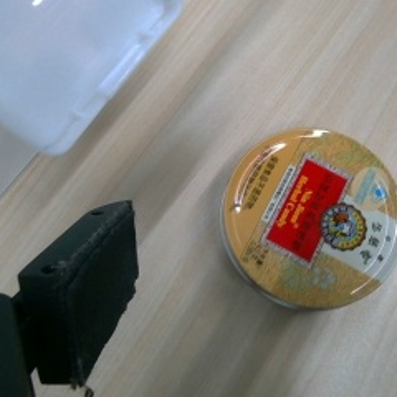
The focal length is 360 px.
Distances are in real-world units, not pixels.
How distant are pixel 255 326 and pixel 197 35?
0.469ft

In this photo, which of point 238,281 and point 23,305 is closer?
point 23,305

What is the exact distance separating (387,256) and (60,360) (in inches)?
4.39

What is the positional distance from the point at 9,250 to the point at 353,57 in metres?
0.18

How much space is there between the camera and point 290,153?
139 mm

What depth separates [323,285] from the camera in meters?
0.12

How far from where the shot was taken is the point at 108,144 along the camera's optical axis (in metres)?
0.17

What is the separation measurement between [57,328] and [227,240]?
0.249ft

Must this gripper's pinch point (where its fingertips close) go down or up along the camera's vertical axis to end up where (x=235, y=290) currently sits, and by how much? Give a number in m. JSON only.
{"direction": "down", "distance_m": 0.031}

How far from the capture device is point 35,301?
67 millimetres

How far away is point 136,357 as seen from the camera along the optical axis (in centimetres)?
14.4

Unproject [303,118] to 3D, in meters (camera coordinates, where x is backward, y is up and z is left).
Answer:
(-0.169, 0.039, -0.051)

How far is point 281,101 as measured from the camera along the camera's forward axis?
0.564 ft

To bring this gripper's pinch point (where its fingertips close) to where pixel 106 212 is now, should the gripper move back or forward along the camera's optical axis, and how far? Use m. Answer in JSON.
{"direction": "back", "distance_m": 0.020}

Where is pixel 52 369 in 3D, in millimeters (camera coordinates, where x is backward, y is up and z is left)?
(-70, -32, 27)

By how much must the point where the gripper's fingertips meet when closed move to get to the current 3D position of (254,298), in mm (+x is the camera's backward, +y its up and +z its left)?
(-36, -34, 1)

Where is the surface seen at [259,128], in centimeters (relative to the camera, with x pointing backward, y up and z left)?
(-16.9, 3.3, -2.9)

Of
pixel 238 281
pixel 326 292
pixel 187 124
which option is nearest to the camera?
pixel 326 292

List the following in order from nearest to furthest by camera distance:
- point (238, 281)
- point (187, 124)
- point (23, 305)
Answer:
point (23, 305), point (238, 281), point (187, 124)

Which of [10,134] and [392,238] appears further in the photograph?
[10,134]

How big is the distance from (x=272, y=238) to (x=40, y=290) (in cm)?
8.4

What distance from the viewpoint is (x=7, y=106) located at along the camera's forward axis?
10.3 cm

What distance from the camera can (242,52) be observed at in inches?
7.10

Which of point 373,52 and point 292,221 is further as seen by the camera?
point 373,52

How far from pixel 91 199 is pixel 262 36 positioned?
4.59 inches

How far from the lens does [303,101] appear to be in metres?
0.17

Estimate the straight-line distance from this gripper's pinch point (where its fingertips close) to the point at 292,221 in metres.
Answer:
0.02
